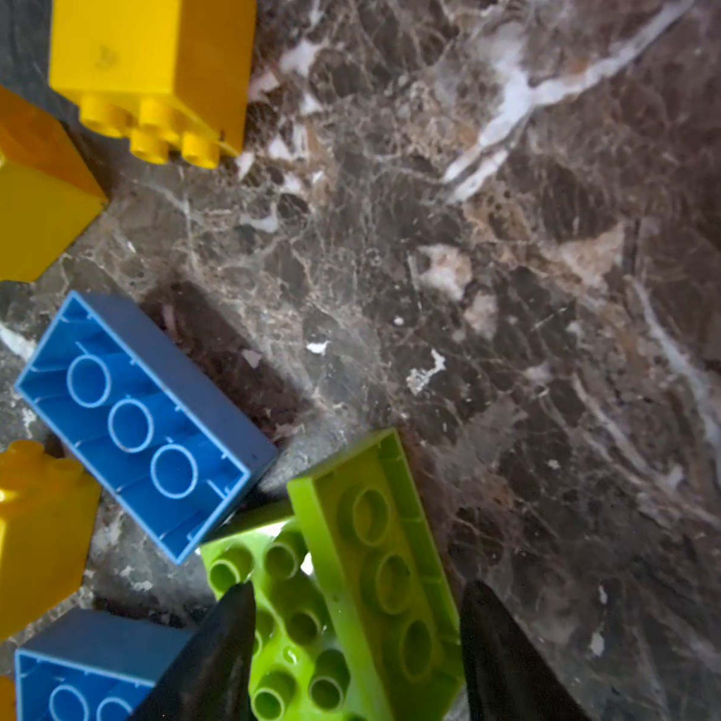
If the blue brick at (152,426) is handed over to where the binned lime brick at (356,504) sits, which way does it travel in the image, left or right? right
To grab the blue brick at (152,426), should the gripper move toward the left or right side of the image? left
